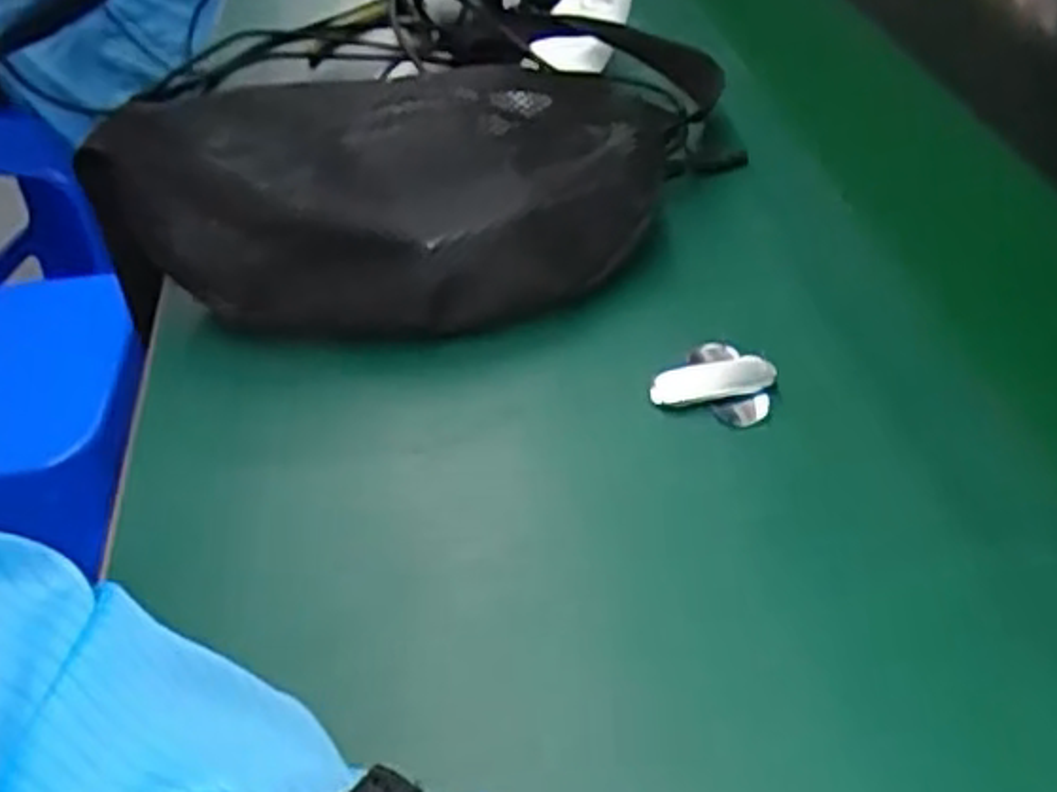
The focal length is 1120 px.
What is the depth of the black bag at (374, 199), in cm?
59.9
